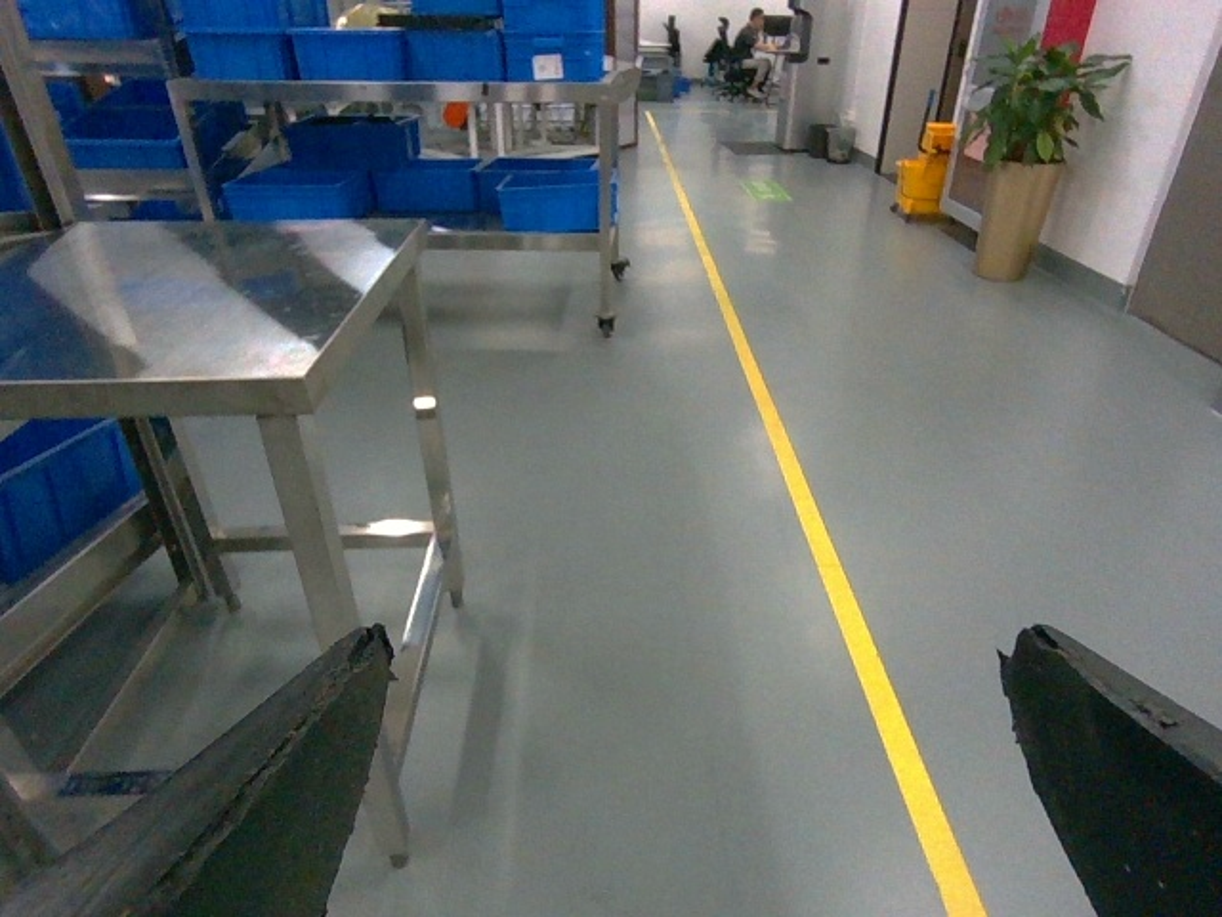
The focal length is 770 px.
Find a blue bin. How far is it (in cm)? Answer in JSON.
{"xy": [384, 46], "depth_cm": 256.9}
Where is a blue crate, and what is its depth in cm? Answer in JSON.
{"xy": [65, 469], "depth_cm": 133.1}
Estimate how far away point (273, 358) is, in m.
0.737
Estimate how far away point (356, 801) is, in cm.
9.2
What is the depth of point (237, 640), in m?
1.514
